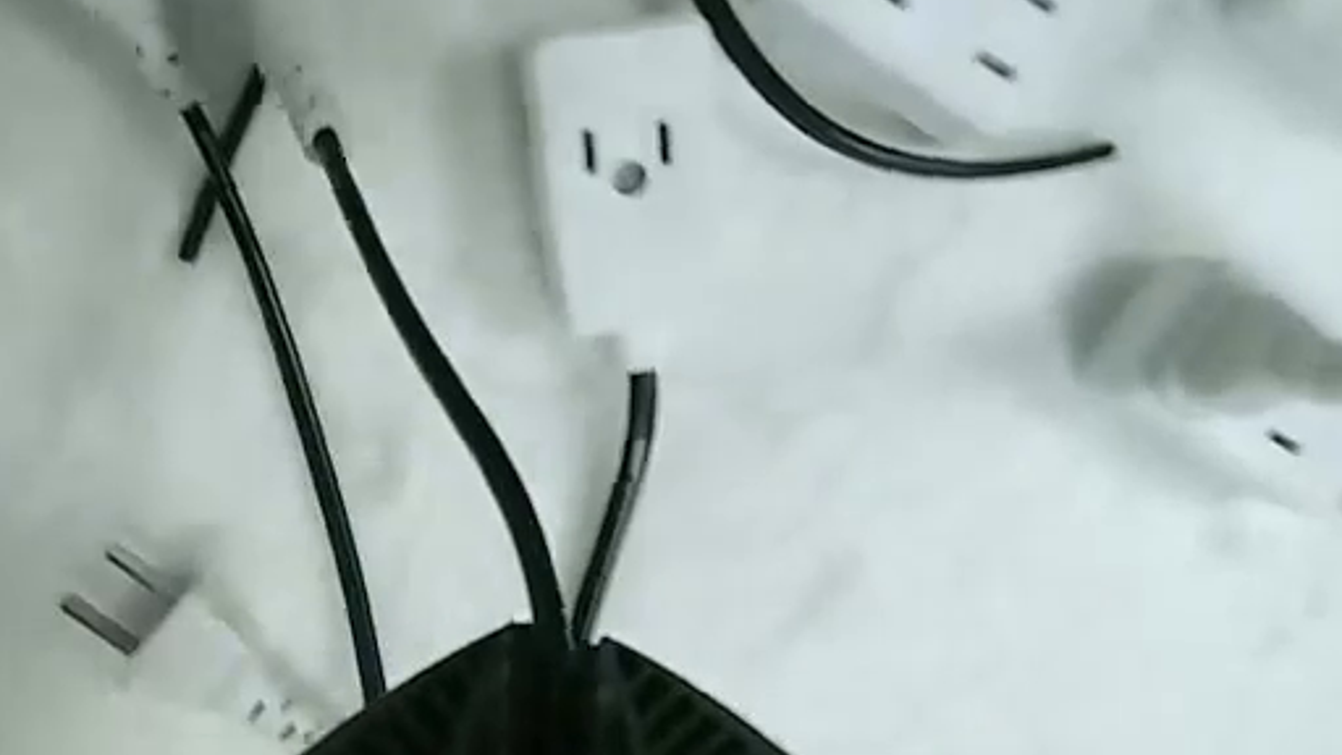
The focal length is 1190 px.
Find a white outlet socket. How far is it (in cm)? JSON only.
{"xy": [992, 14], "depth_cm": 19.2}
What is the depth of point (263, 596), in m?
0.219
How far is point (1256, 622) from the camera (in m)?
0.234
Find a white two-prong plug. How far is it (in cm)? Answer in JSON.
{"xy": [187, 654], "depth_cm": 21.9}
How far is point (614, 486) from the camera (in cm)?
21.6
